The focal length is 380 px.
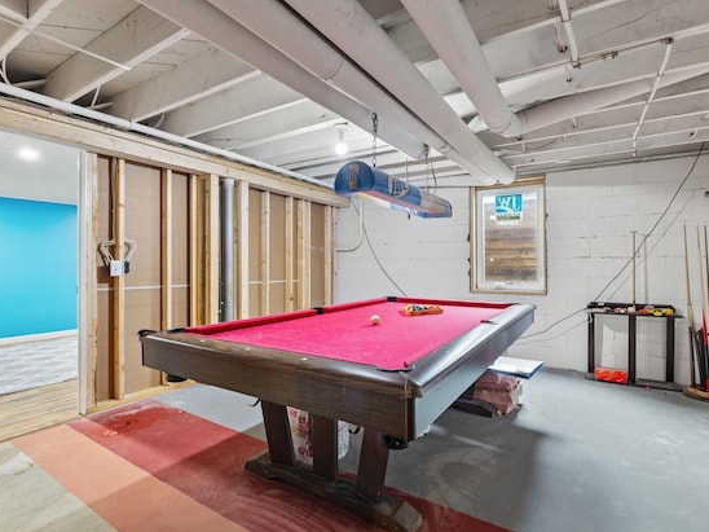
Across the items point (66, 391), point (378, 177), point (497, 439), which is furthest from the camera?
point (66, 391)

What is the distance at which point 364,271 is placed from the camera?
5806 millimetres

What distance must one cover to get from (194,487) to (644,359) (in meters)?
4.43

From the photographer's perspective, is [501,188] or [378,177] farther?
[501,188]

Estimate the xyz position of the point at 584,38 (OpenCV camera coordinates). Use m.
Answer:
(1.17, -1.16, 1.98)

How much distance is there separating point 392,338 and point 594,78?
2.00m

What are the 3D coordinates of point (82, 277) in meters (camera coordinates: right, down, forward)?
(-2.23, 0.10, 3.09)

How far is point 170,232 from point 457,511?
3314mm

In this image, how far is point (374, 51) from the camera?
5.24ft

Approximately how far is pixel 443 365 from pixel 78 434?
109 inches

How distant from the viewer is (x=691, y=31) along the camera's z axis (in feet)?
5.91

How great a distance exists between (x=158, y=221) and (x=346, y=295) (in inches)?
119

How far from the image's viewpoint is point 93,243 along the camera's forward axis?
3125 mm

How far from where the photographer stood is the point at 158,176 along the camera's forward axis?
3.72m

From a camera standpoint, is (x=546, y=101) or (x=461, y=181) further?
(x=461, y=181)

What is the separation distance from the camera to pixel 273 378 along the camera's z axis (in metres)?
1.45

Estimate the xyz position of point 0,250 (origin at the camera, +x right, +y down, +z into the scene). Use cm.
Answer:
(-540, -24, 572)

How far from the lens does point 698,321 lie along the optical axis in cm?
392

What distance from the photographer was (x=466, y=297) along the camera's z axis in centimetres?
505

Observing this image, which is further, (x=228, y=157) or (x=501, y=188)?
(x=501, y=188)

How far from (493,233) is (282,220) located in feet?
9.13

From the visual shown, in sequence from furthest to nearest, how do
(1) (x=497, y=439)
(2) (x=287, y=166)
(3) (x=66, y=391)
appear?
(2) (x=287, y=166) > (3) (x=66, y=391) > (1) (x=497, y=439)

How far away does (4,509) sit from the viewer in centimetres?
188
